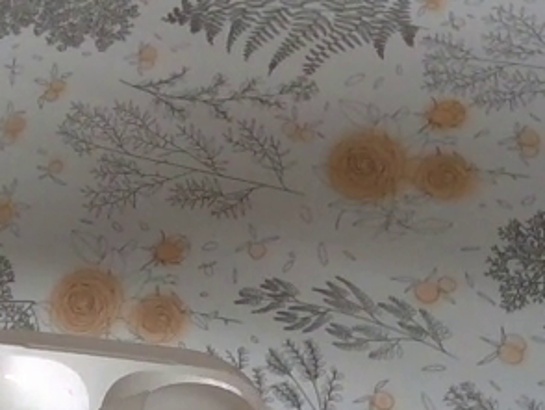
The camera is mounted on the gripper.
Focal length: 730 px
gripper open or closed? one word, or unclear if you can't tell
Unclear

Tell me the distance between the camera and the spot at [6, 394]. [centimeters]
Somewhere near 12.1 centimetres.

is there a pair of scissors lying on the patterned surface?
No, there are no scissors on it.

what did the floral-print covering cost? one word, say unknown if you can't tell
Unknown

